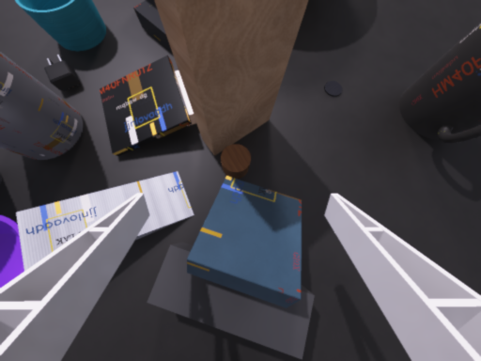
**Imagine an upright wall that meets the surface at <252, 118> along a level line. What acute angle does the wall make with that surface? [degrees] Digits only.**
0

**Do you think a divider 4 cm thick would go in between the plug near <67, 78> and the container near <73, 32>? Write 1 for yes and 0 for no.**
0

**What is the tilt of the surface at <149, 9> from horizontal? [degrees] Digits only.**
0

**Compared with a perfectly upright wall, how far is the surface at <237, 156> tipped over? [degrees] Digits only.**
90

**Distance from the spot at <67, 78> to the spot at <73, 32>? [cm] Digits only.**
6

